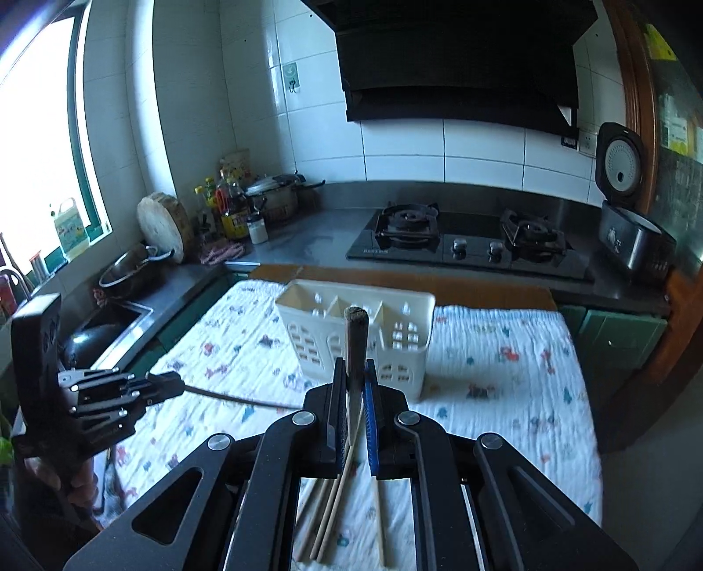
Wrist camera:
[request] Can the camera see the sink right now?
[reply] Yes.
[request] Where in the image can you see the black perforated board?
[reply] No black perforated board in view.
